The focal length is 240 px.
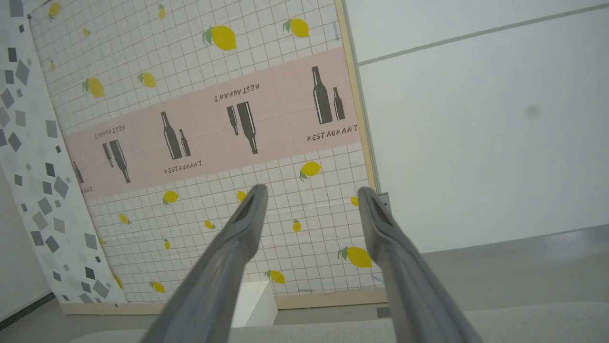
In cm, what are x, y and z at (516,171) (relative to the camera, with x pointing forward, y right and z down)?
(84.9, 78.4, 0.7)

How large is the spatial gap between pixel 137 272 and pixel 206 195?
0.565 meters

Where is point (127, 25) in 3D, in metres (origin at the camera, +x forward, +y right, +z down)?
(0.853, -0.663, -0.540)

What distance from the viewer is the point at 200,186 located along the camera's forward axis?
36.18 inches

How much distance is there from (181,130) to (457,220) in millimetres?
1129

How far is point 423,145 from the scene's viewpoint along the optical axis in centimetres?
89.7

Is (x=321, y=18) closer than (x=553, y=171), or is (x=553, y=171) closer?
(x=321, y=18)

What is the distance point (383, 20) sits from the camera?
33.53 inches

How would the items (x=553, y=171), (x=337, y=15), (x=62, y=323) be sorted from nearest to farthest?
1. (x=337, y=15)
2. (x=553, y=171)
3. (x=62, y=323)

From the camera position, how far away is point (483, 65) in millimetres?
813

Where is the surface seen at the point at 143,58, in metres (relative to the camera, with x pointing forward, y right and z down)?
(0.866, -0.605, -0.420)

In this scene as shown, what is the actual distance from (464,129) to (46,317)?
2424 millimetres

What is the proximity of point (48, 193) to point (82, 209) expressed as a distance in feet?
0.739

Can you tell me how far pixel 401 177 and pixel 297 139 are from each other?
0.448 metres

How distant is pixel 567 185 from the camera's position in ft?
2.698

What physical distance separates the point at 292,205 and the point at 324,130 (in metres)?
0.292

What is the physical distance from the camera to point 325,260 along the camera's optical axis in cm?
87.1

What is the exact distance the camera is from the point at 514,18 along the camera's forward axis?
0.773 metres

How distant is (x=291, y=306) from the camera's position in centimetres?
93.8

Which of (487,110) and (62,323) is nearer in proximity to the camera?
(487,110)

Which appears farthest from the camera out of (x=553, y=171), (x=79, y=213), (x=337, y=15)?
(x=79, y=213)

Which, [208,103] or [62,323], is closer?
[208,103]

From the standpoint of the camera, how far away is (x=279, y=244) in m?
0.900
